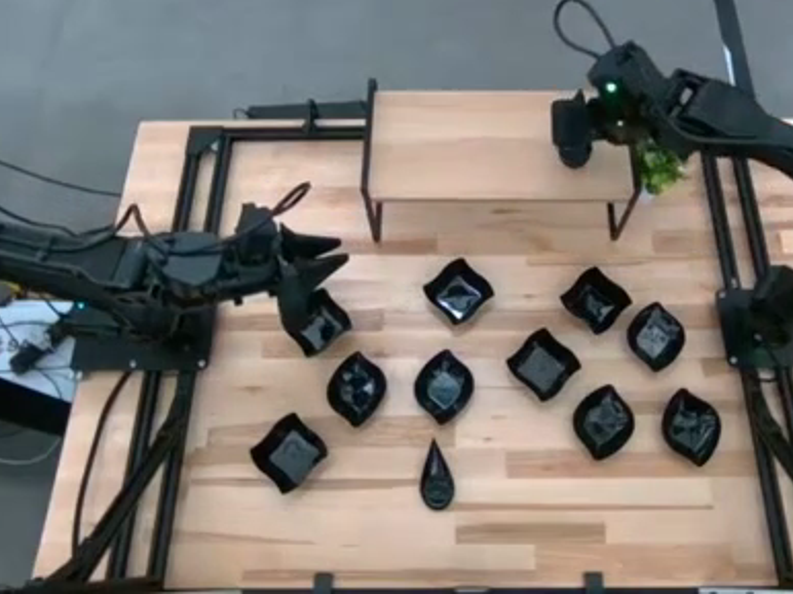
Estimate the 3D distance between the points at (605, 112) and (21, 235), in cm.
71.7
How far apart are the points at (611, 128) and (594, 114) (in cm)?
3.9
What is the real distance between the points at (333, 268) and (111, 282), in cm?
25.0
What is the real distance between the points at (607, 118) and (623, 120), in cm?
4.0
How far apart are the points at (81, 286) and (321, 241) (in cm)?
32.9
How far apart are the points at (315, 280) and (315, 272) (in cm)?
1.1
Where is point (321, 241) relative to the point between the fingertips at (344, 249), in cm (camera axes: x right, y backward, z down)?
-2.9, 0.2, -1.1
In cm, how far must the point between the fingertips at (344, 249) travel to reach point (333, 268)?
3.1
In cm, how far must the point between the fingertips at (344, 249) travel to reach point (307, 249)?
4.8
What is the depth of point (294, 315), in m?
0.75
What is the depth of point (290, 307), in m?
0.74
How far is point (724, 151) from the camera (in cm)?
71.9
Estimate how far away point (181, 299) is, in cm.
75.2
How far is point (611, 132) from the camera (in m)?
0.85
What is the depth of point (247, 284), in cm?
77.9
